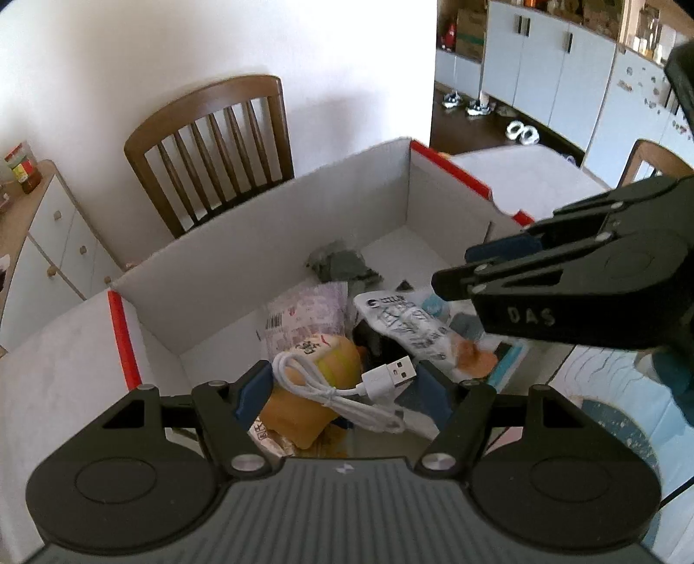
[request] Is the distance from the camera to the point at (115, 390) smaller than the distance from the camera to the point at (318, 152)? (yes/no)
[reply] Yes.
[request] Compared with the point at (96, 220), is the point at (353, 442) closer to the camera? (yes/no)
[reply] Yes.
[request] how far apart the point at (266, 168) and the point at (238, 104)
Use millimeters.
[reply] 228 millimeters.
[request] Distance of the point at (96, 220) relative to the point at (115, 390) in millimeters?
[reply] 833 millimeters.
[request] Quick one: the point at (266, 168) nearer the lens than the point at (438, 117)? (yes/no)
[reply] Yes.
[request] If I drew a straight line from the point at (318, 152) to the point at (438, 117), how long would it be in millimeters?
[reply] 1606 millimeters.
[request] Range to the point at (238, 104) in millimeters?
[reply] 770 millimeters.
